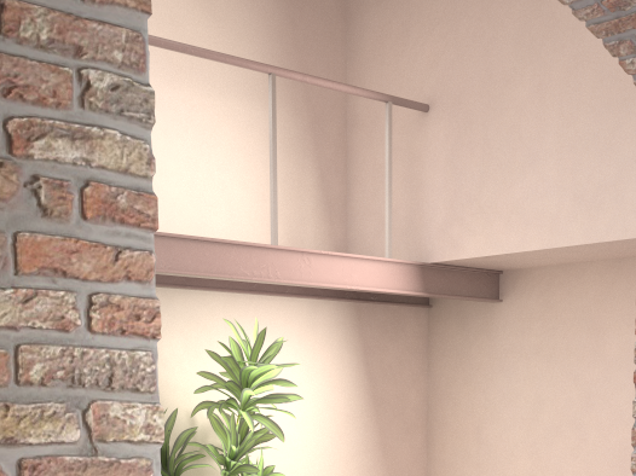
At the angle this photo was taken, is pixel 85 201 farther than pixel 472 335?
No

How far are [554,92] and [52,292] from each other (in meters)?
5.27

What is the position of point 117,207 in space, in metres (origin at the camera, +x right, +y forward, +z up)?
(-0.29, 1.73, 0.04)

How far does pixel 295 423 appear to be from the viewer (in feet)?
24.0

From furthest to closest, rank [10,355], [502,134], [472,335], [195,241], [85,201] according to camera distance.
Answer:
[472,335], [502,134], [195,241], [85,201], [10,355]

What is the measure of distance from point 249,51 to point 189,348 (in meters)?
1.94

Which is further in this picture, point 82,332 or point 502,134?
point 502,134

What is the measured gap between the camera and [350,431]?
7596mm

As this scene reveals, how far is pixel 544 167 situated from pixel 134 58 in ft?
16.5

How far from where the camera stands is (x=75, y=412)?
1.64 m

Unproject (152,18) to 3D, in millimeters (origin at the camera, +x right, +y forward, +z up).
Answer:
(-948, 7141, 1216)

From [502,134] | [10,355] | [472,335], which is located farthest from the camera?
[472,335]

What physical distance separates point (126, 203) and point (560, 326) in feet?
18.9

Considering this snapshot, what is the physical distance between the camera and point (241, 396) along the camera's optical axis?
6.29 metres

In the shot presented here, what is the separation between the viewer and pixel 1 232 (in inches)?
63.4

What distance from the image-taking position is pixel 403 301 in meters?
8.00

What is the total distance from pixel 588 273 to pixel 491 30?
154cm

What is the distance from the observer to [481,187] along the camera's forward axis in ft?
22.7

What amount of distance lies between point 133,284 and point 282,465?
5651mm

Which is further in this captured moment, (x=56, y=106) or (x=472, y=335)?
(x=472, y=335)

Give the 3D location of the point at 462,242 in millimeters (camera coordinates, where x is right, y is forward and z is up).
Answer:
(893, 7002, -25)

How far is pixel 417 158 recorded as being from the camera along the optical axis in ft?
24.3

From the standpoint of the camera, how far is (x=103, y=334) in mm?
1683
